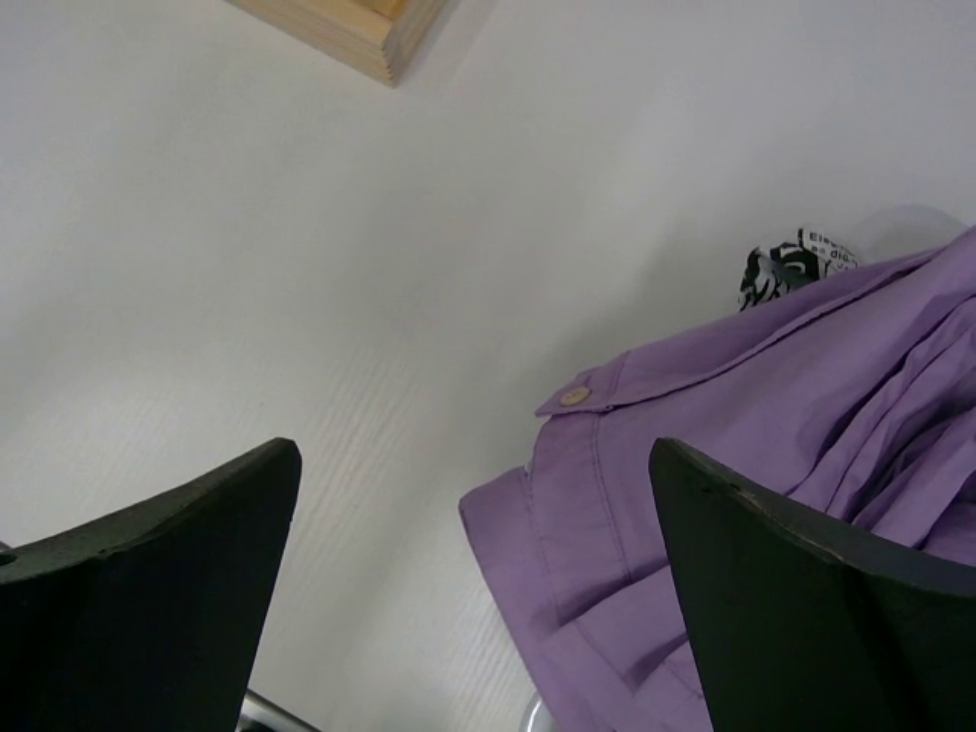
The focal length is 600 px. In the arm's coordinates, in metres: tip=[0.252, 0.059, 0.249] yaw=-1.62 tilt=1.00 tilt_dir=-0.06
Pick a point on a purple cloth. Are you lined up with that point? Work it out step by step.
Purple cloth: pixel (831, 392)
Spot straight below the gripper: (470, 449)
Gap right in the picture ≈ 0.128 m
Gap up in the picture ≈ 0.020 m
Picture right, in the arm's axes = (cos(yaw), sin(yaw)) = (cos(-1.62), sin(-1.62)) = (-0.049, -0.999)
Picture up, in the arm's axes = (-sin(yaw), cos(yaw)) = (0.999, -0.049)
Move = gap right · picture right + gap up · picture up = 0.128 · (-0.049, -0.999) + 0.020 · (0.999, -0.049) = (0.014, -0.129) m
Target = tip + move = (0.252, 0.059) + (0.014, -0.129) = (0.266, -0.070) m
Distance to move = √(0.014² + (-0.129)²) = 0.130 m
Lined up (within 0.02 m)? 0.130 ≥ 0.02, so no
